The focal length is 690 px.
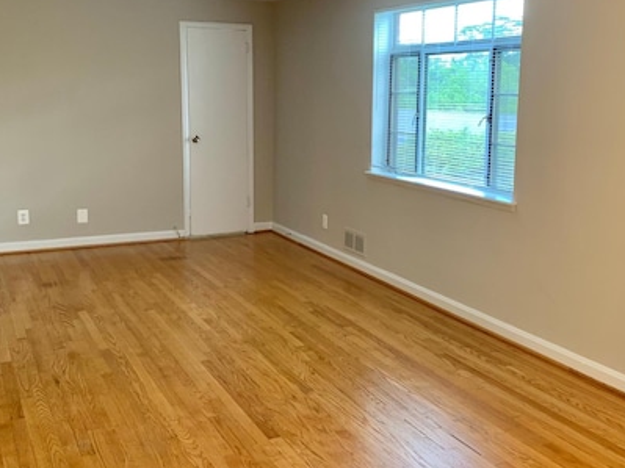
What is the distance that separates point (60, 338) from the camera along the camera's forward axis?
4089 mm

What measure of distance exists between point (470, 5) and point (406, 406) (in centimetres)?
248

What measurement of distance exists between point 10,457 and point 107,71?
4104 mm

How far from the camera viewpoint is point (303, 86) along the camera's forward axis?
20.5ft

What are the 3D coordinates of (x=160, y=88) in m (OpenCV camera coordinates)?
(-1.38, -1.34, 6.36)

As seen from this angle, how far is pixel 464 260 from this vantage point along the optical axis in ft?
14.0

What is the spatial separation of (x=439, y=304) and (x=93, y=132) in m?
3.51

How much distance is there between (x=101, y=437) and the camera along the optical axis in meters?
2.96

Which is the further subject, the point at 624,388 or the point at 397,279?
the point at 397,279

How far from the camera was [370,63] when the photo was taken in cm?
514

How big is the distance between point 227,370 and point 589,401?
1.80 m

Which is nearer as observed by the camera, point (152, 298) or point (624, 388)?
point (624, 388)

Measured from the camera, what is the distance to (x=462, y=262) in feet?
14.1

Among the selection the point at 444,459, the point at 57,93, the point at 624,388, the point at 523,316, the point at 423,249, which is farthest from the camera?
the point at 57,93

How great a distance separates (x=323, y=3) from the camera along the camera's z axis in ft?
18.9

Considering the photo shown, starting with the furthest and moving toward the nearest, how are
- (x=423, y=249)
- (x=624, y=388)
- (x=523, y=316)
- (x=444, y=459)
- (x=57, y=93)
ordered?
1. (x=57, y=93)
2. (x=423, y=249)
3. (x=523, y=316)
4. (x=624, y=388)
5. (x=444, y=459)

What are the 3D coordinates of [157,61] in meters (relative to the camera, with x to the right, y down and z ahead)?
(-1.40, -1.57, 6.30)

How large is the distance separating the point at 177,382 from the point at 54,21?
3806 millimetres

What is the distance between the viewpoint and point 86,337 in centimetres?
410

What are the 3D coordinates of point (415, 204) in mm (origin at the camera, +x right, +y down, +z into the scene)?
(720, -208, 4731)

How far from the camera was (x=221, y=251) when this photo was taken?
6217mm

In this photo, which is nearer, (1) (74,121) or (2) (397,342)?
(2) (397,342)

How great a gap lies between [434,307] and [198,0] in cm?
368
